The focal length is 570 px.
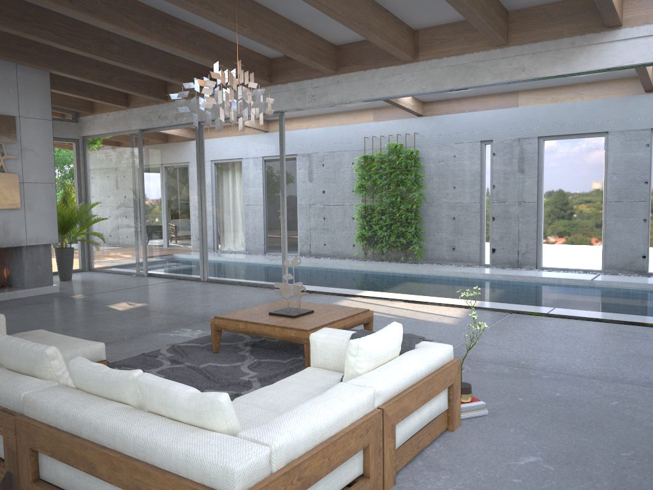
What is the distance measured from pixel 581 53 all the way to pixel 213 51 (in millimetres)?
4507

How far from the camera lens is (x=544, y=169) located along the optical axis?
10.5 metres

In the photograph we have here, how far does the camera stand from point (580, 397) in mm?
3913

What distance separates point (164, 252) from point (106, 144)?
255 centimetres

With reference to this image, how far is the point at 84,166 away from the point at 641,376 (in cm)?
1056

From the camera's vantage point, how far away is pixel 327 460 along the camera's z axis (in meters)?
2.26

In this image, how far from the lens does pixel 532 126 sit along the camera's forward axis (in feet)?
34.6

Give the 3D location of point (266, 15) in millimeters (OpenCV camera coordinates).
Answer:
(-701, -2668, 6582)

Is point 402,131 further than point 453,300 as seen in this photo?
Yes

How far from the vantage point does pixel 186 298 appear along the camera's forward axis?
8.19 meters

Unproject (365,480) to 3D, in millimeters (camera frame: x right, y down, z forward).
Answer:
(176, 1054, 2536)

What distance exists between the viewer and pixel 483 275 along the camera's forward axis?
1028 centimetres

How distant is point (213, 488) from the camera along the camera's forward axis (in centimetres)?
193

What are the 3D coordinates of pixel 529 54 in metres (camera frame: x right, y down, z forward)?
(2.30, -2.16, 6.41)

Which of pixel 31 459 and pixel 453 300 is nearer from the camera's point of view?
pixel 31 459

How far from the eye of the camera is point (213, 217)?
964 cm

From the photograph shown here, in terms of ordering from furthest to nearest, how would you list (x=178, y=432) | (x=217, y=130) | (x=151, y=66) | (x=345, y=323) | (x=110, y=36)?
(x=151, y=66)
(x=110, y=36)
(x=345, y=323)
(x=217, y=130)
(x=178, y=432)

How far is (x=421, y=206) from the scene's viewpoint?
39.2 feet

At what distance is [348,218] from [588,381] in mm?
8996

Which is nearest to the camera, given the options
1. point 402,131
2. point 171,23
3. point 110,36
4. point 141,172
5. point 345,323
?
point 345,323

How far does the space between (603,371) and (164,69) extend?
6937 millimetres

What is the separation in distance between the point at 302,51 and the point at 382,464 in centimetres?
574

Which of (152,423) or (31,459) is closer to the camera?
(152,423)
